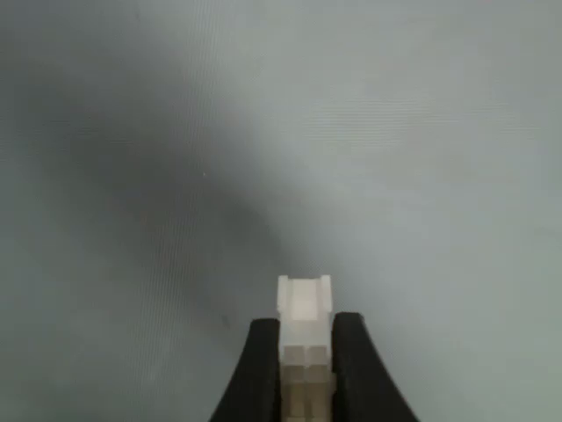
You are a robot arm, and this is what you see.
> What's the distance from my viewpoint to pixel [206, 291], in centimetres?
18.8
> I need to know if pixel [435, 118] is closer than 7.9 cm to the camera.
No
> Tell me the distance from the viewpoint to pixel [444, 143]. [centimetres]
18.2
> distance camera pixel [500, 181]
[centimetres]
18.9
